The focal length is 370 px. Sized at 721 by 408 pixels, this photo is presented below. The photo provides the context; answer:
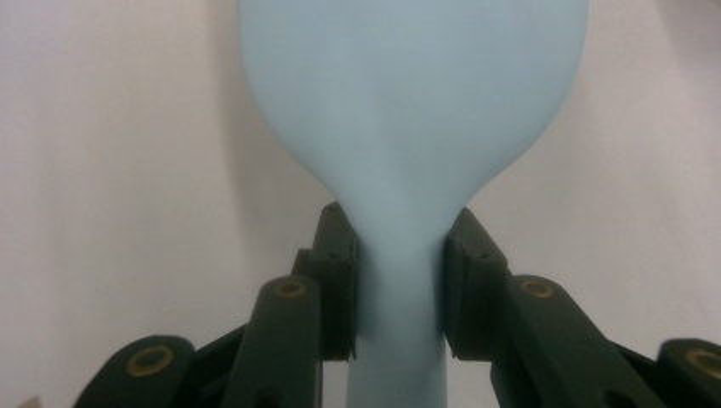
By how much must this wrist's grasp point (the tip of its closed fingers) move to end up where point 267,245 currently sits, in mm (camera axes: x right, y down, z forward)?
(-44, 10, 30)

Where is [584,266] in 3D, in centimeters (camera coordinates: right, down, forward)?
(9.3, 2.6, 15.2)

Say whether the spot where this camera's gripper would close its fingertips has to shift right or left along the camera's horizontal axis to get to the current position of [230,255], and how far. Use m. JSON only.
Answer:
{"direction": "left", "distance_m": 0.058}

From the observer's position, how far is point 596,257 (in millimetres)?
153

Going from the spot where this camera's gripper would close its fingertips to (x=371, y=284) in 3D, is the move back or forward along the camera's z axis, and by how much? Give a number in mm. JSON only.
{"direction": "back", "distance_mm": 39}

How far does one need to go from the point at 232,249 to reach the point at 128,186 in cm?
4.6

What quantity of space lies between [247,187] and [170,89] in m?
0.051

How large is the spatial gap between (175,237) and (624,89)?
0.201 meters

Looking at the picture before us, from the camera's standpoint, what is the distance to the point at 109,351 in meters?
0.132

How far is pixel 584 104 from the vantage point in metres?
0.162

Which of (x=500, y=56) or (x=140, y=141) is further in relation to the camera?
(x=140, y=141)

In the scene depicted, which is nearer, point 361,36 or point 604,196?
point 361,36

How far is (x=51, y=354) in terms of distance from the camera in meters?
0.130

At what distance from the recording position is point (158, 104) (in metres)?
0.145

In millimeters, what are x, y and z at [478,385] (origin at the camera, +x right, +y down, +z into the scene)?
(46, 70, 141)

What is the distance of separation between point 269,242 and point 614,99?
0.532 ft

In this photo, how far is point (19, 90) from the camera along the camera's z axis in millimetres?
141

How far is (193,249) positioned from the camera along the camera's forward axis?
0.456 feet

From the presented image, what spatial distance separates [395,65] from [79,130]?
13.9cm

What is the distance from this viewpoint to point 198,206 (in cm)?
14.1

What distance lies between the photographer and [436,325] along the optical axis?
0.247 ft

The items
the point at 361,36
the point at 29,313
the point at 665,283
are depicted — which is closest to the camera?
the point at 361,36

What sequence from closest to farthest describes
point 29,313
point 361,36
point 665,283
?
1. point 361,36
2. point 29,313
3. point 665,283

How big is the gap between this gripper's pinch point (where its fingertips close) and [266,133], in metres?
0.068

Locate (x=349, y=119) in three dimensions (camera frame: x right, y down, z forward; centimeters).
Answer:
(-0.2, -1.5, 6.5)

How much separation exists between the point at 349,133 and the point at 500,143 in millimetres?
28

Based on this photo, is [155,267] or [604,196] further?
[604,196]
